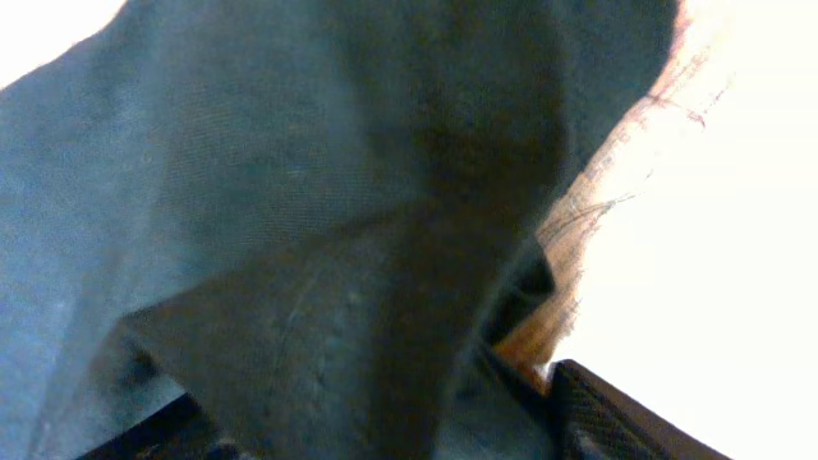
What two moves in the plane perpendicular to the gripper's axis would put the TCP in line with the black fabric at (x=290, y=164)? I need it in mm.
Move the gripper 26 millimeters left and 46 millimeters up.
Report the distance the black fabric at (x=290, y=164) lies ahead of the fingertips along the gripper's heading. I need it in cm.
Roughly 1.9 centimeters ahead of the tips.
